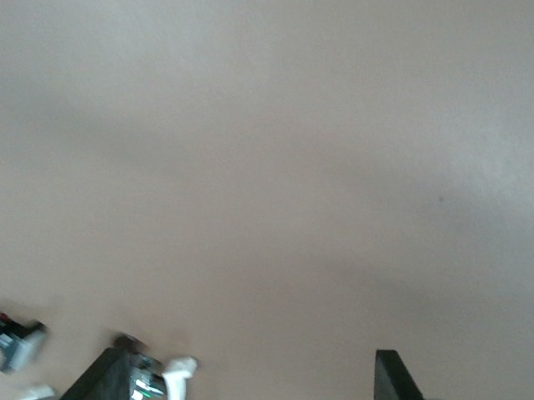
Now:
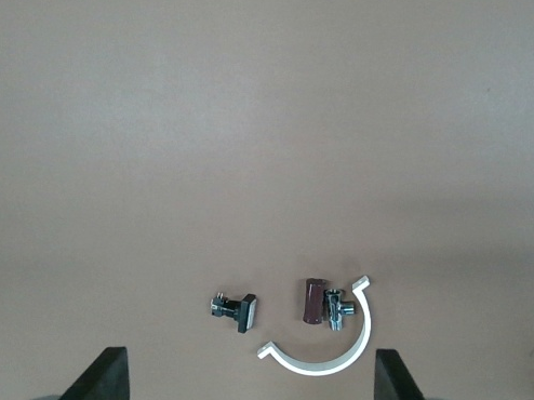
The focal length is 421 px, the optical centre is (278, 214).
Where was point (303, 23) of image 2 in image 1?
out of view
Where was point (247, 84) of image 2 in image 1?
[119, 47]
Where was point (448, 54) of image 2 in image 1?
[410, 130]
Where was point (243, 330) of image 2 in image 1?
[5, 368]
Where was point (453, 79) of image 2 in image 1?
[402, 166]
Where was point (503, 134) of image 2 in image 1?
[431, 261]
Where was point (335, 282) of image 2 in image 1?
[152, 349]
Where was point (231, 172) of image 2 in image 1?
[59, 160]
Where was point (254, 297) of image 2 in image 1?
[41, 329]
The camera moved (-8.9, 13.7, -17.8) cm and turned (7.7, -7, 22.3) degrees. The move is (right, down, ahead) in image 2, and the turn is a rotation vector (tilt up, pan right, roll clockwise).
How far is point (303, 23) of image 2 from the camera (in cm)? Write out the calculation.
Same point in image 1: out of view, so can't triangulate
Depth by eye ~ 56.3 cm
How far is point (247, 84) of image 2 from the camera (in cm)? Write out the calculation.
Same point in image 1: (119, 47)
Lens distortion: small
Corrected for the turn = (119, 47) rotated by (-7.7, 7, -22.3) degrees = (142, 171)
Parallax in x = 142 - 247 = -105 px
Pixels from centre = 142 - 278 = -136 px
Depth = (focal length * move right - pixels from centre * move ahead) / parallax = (421 * (-8.9) - (-136) * (-17.8)) / (-105) = (-3746.9 - 2420.8) / (-105) = -6167.7 / (-105) = 58.7 cm
